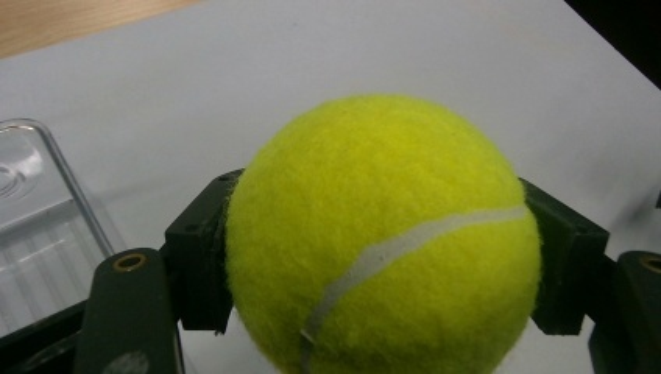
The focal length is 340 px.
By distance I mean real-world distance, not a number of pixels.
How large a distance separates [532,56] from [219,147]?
350mm

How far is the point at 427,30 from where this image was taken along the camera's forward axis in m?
0.34

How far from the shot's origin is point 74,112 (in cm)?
21.9

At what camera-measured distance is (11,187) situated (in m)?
0.19

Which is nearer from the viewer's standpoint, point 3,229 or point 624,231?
point 3,229

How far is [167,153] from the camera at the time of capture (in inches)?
8.85

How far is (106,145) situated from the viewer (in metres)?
0.22

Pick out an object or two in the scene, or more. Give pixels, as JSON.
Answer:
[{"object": "yellow tennis ball", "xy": [382, 240]}, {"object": "clear plastic tray", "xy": [38, 226]}]

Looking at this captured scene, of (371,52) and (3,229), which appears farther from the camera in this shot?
(371,52)

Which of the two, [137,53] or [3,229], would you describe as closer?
[3,229]

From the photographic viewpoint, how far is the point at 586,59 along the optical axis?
1.300 feet

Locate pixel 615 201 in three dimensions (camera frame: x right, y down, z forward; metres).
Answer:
(0.270, 0.014, 0.319)

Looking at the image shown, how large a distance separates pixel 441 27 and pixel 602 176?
0.22m

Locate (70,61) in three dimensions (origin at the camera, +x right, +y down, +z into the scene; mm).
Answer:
(-179, -87, 231)

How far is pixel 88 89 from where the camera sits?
0.746ft

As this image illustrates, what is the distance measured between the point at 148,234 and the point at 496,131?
0.30 m

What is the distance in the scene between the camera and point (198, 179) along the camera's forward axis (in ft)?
0.73

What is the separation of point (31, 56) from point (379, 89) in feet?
0.83
